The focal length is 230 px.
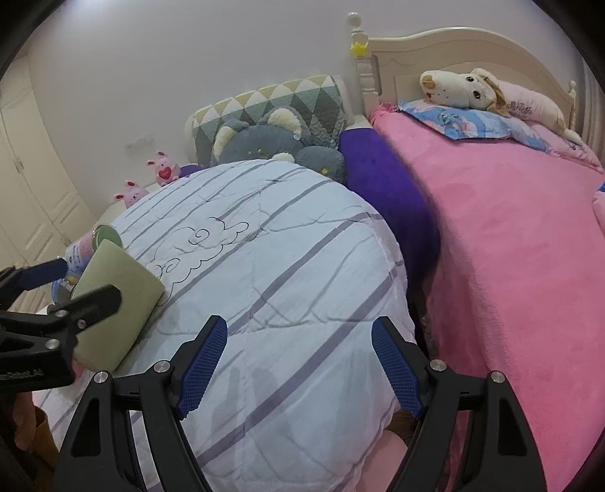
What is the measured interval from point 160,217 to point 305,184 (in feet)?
0.74

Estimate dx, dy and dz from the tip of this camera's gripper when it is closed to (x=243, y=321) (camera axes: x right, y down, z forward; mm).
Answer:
(-39, 5, 23)

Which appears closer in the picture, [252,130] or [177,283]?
[177,283]

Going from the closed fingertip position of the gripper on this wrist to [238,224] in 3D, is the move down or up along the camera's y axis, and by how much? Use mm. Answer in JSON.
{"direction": "up", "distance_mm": 72}

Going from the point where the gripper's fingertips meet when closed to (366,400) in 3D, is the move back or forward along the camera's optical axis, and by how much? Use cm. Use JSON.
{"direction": "back", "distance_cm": 2.1}

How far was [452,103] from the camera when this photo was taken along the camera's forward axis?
60.7 cm

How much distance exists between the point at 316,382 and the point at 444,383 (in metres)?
0.07

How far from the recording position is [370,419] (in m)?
0.10

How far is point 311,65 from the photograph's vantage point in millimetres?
765

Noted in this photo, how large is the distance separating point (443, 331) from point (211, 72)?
1.31 metres

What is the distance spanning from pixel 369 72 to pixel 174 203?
980 mm

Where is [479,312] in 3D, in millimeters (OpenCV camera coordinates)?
(288, 83, 281)

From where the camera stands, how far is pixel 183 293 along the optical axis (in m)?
0.18

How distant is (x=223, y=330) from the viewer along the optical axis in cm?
11.1

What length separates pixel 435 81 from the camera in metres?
0.57

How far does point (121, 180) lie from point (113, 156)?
19.9 cm

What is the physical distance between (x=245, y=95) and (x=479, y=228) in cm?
100.3

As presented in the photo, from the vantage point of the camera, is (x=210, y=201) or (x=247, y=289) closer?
(x=247, y=289)

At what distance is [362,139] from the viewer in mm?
673

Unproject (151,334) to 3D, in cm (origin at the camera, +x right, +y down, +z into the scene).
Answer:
(-12.5, 6.4, 16.3)

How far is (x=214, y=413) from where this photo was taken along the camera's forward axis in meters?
0.11

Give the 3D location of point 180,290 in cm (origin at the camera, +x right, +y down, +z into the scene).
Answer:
(-10.5, 2.7, 18.9)

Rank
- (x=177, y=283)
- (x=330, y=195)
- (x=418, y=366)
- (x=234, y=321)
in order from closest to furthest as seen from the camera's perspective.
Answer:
1. (x=418, y=366)
2. (x=234, y=321)
3. (x=177, y=283)
4. (x=330, y=195)

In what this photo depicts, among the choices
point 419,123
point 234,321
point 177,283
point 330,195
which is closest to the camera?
point 234,321

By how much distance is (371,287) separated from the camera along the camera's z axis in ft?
0.50

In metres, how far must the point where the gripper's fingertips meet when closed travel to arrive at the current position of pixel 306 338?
0.01

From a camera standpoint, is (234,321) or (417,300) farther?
(417,300)
